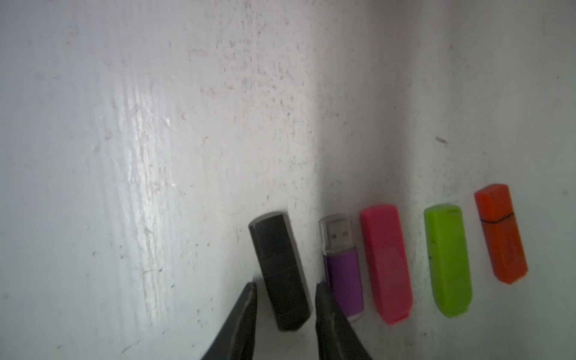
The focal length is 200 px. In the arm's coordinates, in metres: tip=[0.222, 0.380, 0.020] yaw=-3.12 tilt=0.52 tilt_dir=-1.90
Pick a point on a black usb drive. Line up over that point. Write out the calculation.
Black usb drive: at (279, 271)
Where the gripper would land: (287, 293)
Error right in the picture ≈ -0.005 m
Error up in the picture ≈ 0.010 m
Picture right, in the arm's axes = (cos(yaw), sin(yaw)) = (cos(-3.12), sin(-3.12)) = (-1.000, -0.022)
Picture up, in the arm's axes = (-sin(yaw), cos(yaw)) = (0.022, -1.000)
Move = error right · picture right + error up · picture up = -0.005 · (-1.000, -0.022) + 0.010 · (0.022, -1.000) = (0.005, -0.010) m
Goal = tip + move = (0.222, 0.380) + (0.005, -0.010) = (0.227, 0.370) m
Length of the move = √(0.005² + (-0.010)²) = 0.011 m
Lined up before moving (within 0.02 m)? 0.011 < 0.02, so yes
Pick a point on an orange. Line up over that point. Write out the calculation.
Orange: at (500, 232)
Where the gripper would land: (287, 293)
Error right in the picture ≈ 0.126 m
Error up in the picture ≈ 0.022 m
Picture right, in the arm's axes = (cos(yaw), sin(yaw)) = (cos(-3.12), sin(-3.12)) = (-1.000, -0.022)
Picture up, in the arm's axes = (-sin(yaw), cos(yaw)) = (0.022, -1.000)
Move = error right · picture right + error up · picture up = 0.126 · (-1.000, -0.022) + 0.022 · (0.022, -1.000) = (-0.126, -0.025) m
Goal = tip + move = (0.222, 0.380) + (-0.126, -0.025) = (0.096, 0.355) m
Length of the move = √((-0.126)² + (-0.025)²) = 0.128 m
Lined up before moving (within 0.02 m)? 0.128 ≥ 0.02, so no
